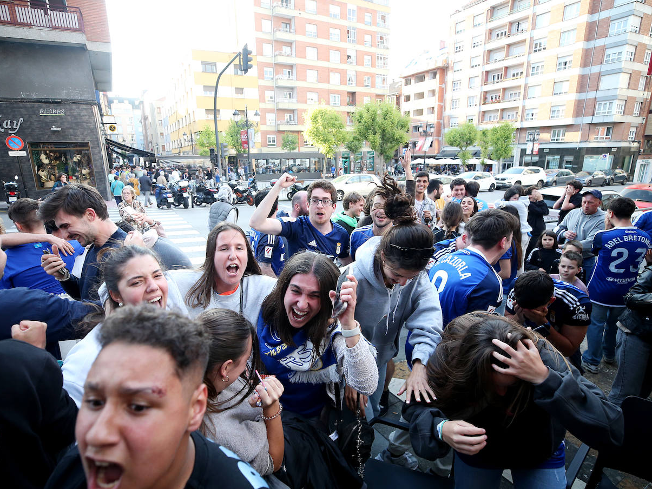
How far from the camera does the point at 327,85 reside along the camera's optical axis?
41.8m

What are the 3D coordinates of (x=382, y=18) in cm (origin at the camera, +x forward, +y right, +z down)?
(4417, 744, -3033)

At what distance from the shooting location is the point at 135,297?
1975 mm

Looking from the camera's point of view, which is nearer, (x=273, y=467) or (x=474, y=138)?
(x=273, y=467)

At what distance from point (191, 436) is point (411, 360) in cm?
163

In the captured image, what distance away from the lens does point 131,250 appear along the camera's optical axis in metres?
2.11

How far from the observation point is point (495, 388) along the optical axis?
171cm

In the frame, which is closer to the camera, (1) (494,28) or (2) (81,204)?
(2) (81,204)

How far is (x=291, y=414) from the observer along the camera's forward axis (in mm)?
1957

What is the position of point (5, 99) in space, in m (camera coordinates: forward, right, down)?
(14.77, -15.13, -6.84)

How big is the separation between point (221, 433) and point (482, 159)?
1649 inches

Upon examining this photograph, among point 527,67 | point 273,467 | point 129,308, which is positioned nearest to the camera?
point 129,308

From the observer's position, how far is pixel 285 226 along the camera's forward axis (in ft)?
13.1

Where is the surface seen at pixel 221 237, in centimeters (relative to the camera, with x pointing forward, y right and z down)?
(260, -84, -6)

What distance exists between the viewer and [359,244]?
417 cm

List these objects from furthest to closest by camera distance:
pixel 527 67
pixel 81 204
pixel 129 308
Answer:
pixel 527 67 > pixel 81 204 > pixel 129 308

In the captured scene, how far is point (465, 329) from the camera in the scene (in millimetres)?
1825

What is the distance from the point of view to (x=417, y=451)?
5.90ft

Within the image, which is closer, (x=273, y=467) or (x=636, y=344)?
(x=273, y=467)

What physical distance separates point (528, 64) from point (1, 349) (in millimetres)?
48681

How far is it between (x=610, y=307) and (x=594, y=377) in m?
0.84

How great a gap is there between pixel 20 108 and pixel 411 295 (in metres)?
21.1

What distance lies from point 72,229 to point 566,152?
45.5m
